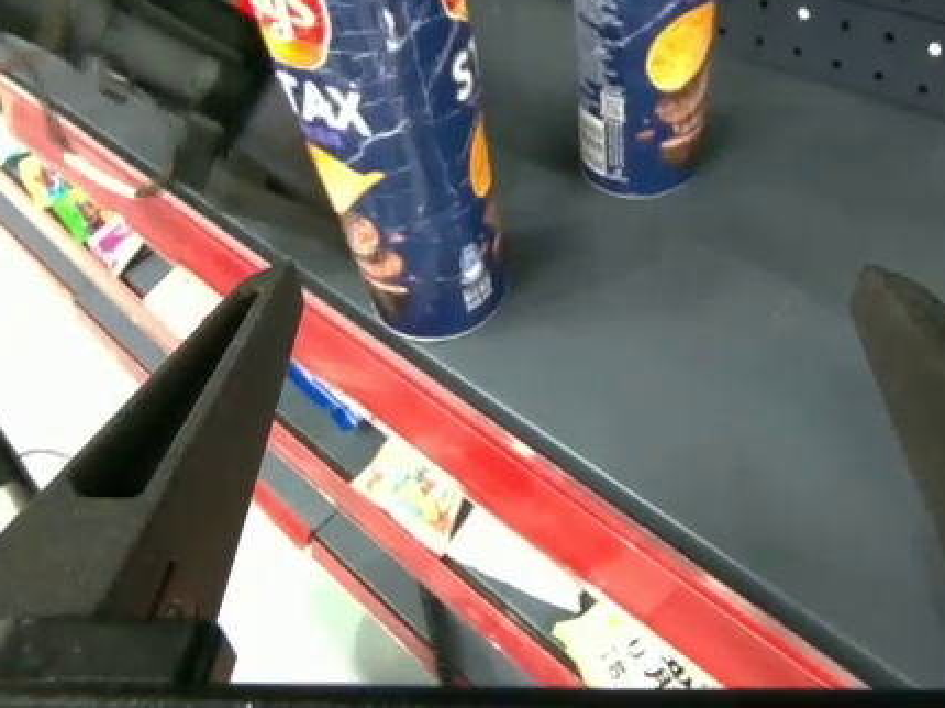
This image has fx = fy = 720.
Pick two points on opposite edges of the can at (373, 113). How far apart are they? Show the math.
Actual size ≈ 6.2 cm
Edge pixels: (305, 138), (477, 77)
Size in pixels = sqrt((477 - 305)^2 + (138 - 77)^2) = 182 px
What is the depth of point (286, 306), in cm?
11.8
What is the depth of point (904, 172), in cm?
36.9
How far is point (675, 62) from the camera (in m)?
0.317
